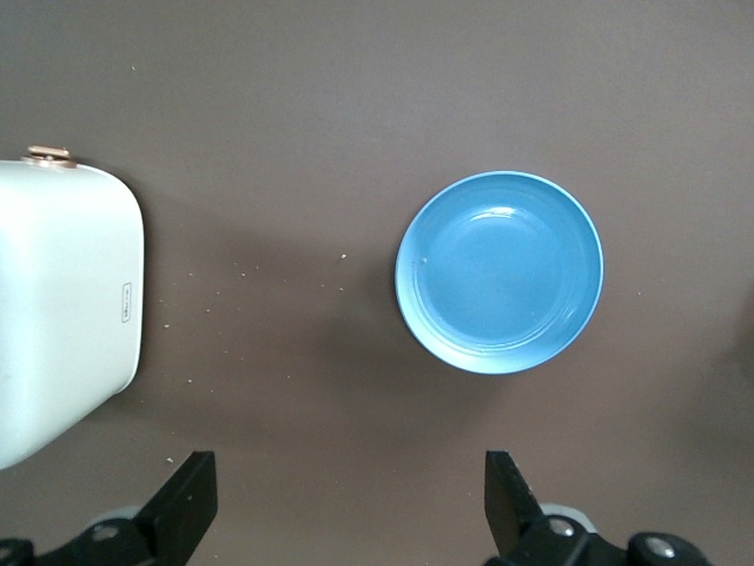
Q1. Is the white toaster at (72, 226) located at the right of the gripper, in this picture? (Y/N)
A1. N

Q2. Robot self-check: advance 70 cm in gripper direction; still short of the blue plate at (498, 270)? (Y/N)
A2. N

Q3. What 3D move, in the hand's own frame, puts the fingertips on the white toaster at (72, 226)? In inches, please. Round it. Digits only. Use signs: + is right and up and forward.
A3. (-9, 4, 7)

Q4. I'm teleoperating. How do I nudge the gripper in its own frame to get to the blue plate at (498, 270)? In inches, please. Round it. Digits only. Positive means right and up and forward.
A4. (5, 2, 12)

